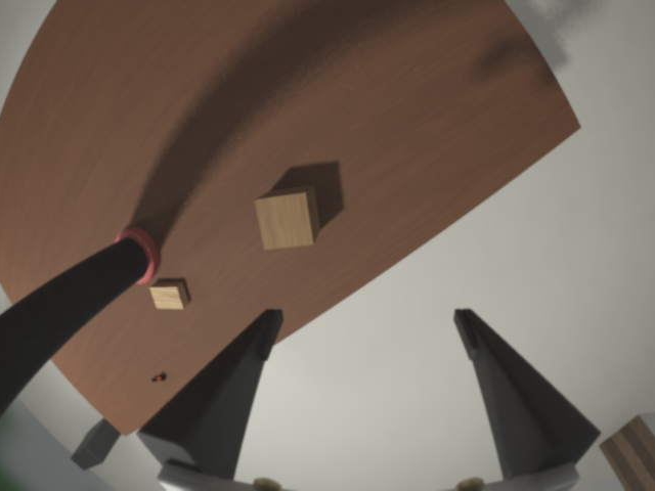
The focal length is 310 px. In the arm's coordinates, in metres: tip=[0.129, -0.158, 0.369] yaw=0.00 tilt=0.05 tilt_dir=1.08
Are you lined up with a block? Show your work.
Block: pixel (288, 217)
Spot straight below the gripper: (363, 196)
Offset right in the picture ≈ -0.084 m
Offset up in the picture ≈ -0.011 m
Picture right, in the arm's axes = (cos(yaw), sin(yaw)) = (cos(0.00), sin(0.00)) = (1.000, 0.000)
Picture up, in the arm's axes = (-sin(yaw), cos(yaw)) = (0.000, 1.000)
Move = offset right × picture right + offset up × picture up = -0.084 × (1.000, 0.000) + (-0.011) × (0.000, 1.000) = (-0.084, -0.011) m
Target = tip + move = (0.129, -0.158) + (-0.084, -0.011) = (0.045, -0.169) m
Distance to move = √((-0.084)² + (-0.011)²) = 0.085 m
Lined up (within 0.02 m)? 0.085 ≥ 0.02, so no
